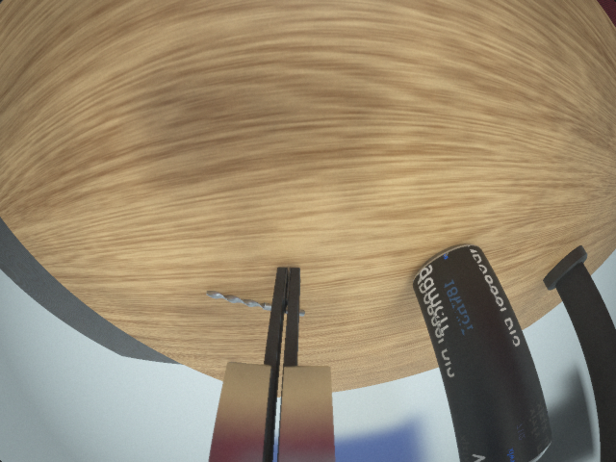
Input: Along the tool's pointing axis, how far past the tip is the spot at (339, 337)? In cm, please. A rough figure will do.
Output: 4 centimetres ahead.
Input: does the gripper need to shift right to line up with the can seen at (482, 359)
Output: yes
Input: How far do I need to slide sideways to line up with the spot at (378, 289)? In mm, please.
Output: Estimate: 56 millimetres to the right.
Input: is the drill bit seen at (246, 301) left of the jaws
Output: yes
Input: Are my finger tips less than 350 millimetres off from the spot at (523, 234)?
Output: yes
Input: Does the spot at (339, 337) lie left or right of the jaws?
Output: Should be right.
